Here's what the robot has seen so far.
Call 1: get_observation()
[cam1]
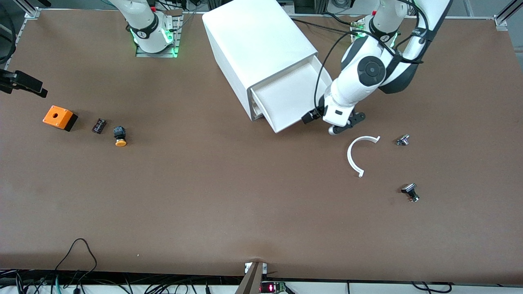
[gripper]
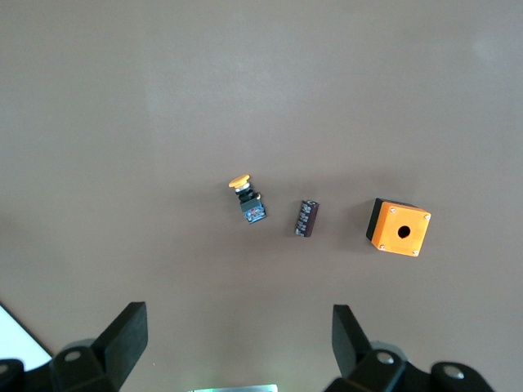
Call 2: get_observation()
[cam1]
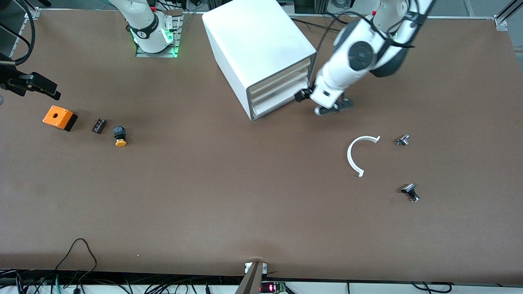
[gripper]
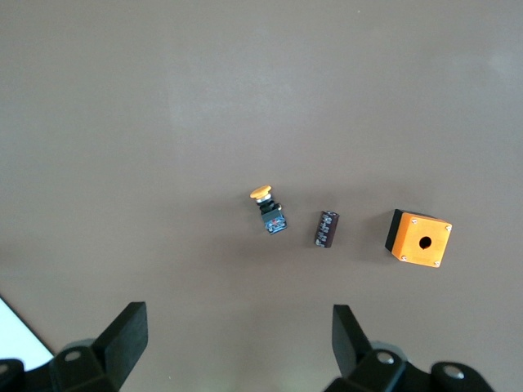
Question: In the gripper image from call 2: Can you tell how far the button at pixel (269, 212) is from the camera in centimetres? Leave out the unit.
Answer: 54.3

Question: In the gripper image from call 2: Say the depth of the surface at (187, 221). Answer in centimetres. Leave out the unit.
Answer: 57.3

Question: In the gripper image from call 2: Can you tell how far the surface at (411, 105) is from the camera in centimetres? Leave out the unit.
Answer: 53.7

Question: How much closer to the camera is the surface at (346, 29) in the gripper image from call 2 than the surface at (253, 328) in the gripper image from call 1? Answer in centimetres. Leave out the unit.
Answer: 11.5

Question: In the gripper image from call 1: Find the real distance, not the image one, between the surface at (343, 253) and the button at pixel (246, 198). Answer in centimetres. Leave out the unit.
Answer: 21.4

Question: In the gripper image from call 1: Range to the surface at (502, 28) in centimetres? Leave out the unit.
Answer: 50.6

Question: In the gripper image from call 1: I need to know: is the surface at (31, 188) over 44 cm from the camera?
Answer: Yes.

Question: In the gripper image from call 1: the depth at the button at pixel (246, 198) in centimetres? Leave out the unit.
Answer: 54.0

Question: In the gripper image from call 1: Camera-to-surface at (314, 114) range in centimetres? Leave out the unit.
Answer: 53.5

